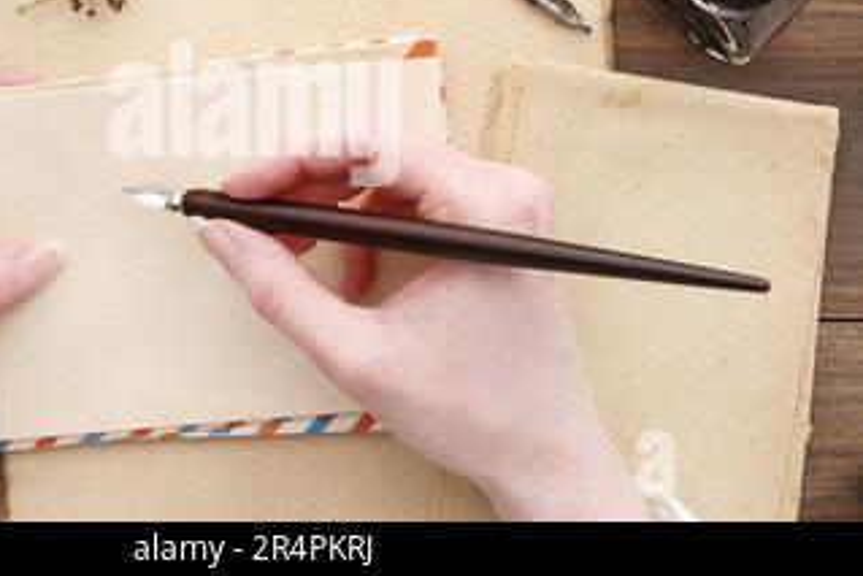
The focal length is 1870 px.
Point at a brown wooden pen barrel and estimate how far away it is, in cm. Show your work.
Position in the image: (453, 244)
Edge pixels: (182, 201), (766, 288)
Size in pixels = √((766 − 182)² + (288 − 201)²) = 590 px
Real size ≈ 16.2 cm
Distance from the camera = focal length × real size ÷ size in pixels = 1870 × 16.2 ÷ 590 = 51.3 cm
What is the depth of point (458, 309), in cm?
53.0
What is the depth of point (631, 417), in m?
0.60
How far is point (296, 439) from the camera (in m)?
0.61
